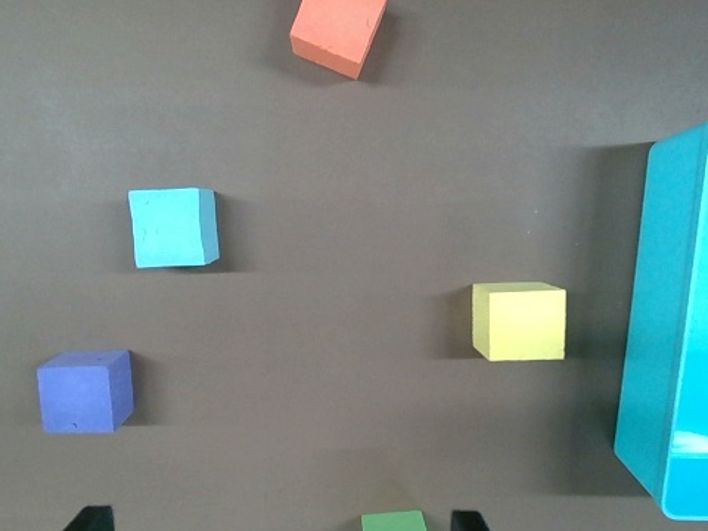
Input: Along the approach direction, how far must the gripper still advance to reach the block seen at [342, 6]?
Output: 11.8 inches.
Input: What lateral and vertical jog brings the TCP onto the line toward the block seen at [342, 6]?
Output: 1.1 inches to the right / 10.3 inches up.
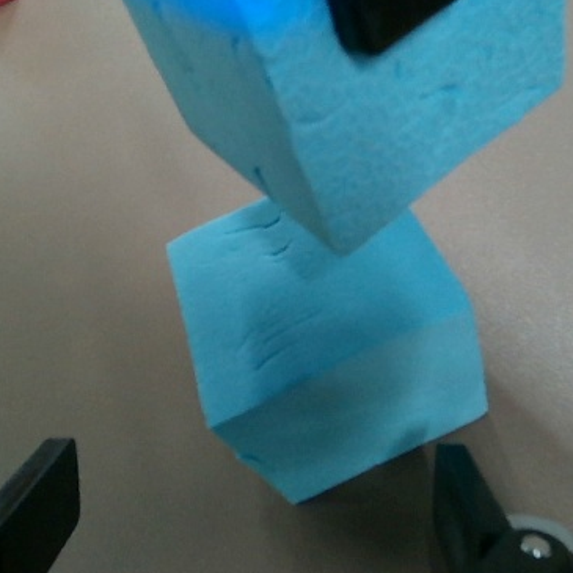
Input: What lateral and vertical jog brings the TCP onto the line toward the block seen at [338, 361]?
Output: 0.7 inches to the right / 1.4 inches up.
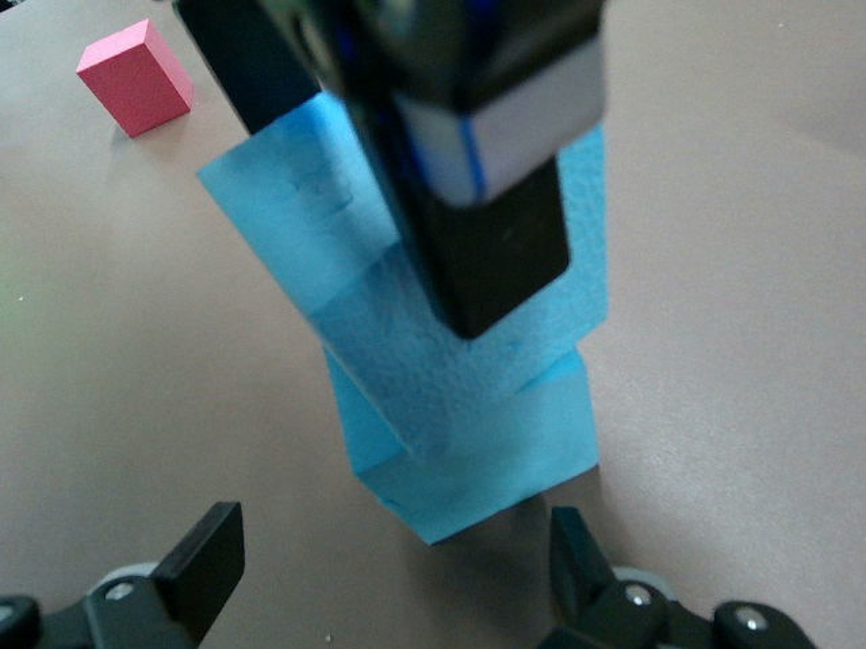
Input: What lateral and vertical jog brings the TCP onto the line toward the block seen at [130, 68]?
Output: 9.1 inches to the left / 9.3 inches up.
